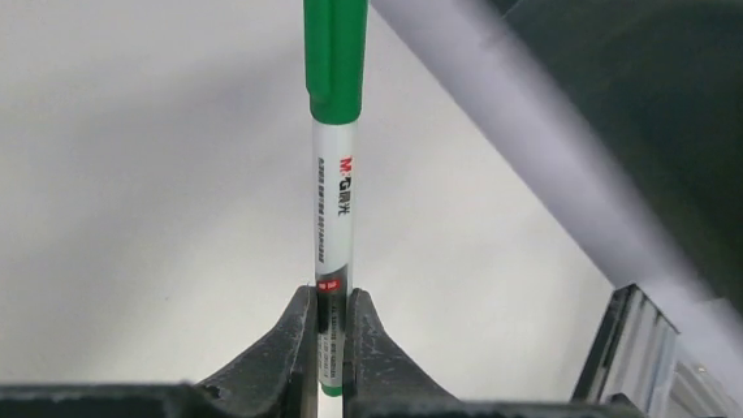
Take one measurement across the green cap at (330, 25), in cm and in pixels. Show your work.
Actual span: about 1.1 cm
Opposite edges: (305, 25), (364, 25)
Apparent span = 364 - 305 = 59 px
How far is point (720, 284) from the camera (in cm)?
9.5
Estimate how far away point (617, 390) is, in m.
0.566
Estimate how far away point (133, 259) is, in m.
0.346
